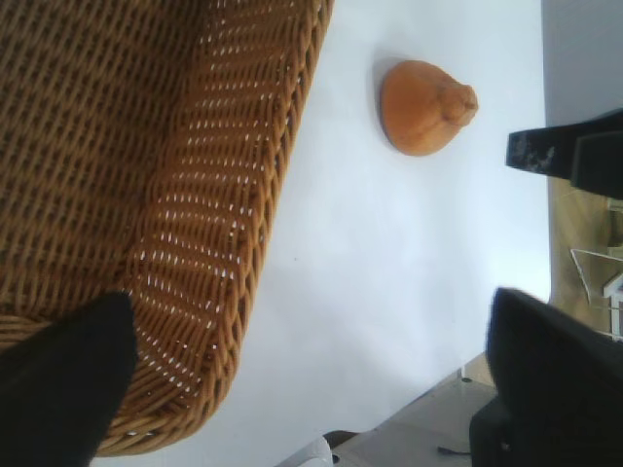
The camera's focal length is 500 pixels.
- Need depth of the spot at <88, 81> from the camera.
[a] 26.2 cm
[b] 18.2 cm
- a
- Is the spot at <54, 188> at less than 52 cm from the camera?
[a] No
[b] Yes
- b
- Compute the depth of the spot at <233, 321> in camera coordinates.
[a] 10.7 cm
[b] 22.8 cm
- b
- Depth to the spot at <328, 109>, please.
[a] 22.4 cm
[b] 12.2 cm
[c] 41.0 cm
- c
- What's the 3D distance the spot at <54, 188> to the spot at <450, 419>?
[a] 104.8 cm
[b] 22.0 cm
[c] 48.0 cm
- c
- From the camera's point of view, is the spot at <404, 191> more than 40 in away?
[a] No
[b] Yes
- a
